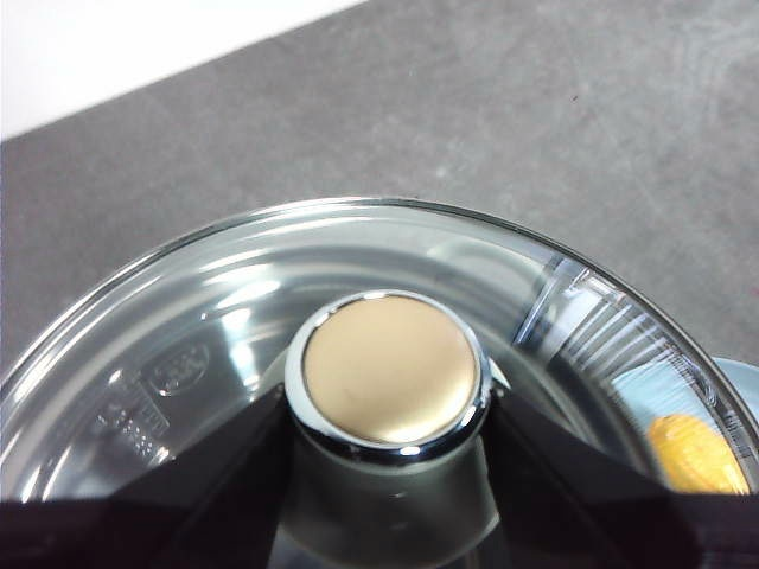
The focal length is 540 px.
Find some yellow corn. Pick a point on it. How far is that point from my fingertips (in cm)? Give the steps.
Where the fingertips would meet: pixel (387, 393), depth ≈ 13.3 cm
Yellow corn: pixel (694, 451), depth ≈ 16.4 cm
Forward = object depth - fingertip depth = 16.4 - 13.3 = 3.1 cm
Right of the fingertips ≈ 9.3 cm
Down from the fingertips ≈ 2.3 cm
Straight-line distance = √(forward² + right² + down²) = √(3.1² + 9.3² + 2.3²) = 10.1 cm
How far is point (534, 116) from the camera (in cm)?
53.3
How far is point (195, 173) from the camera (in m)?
0.470
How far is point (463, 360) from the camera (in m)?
0.106
